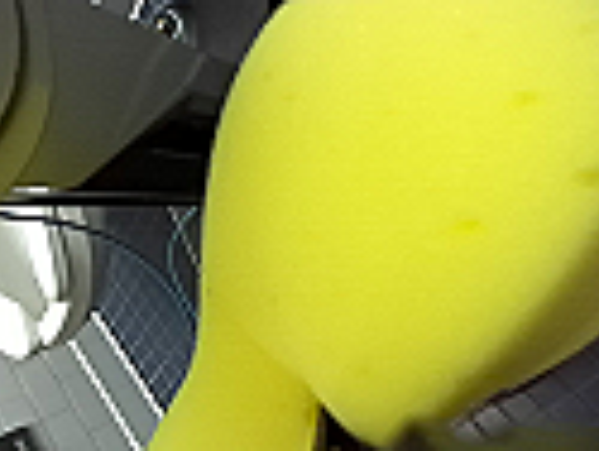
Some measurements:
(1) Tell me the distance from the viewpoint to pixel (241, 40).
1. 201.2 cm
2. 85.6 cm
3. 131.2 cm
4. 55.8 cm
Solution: 4
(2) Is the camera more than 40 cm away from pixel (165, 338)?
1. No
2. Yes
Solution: 2
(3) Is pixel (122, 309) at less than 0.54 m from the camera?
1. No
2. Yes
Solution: 1
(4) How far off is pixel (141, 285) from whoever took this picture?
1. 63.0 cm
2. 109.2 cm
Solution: 2
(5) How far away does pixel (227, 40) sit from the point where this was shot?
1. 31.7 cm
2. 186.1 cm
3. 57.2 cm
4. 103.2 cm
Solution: 3
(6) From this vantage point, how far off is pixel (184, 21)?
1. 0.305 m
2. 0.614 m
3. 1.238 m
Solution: 2
